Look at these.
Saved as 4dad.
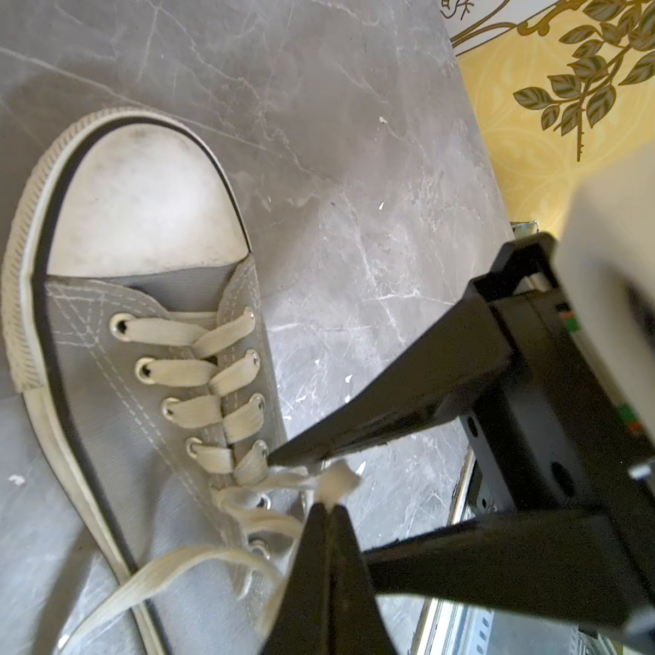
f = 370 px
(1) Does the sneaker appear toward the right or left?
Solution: Left
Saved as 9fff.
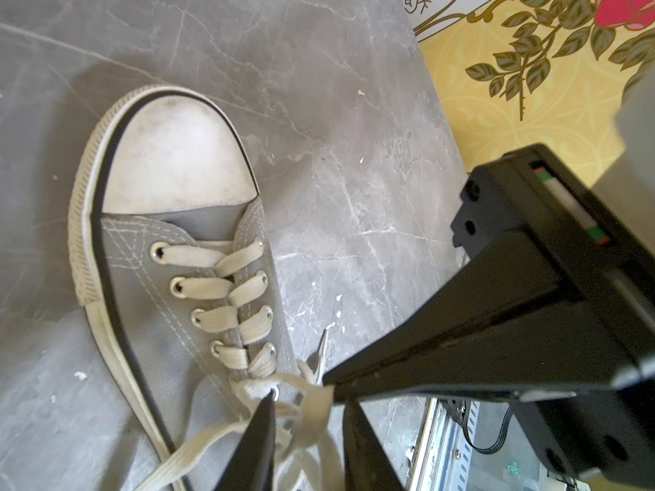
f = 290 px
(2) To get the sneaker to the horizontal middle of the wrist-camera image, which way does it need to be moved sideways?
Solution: Right
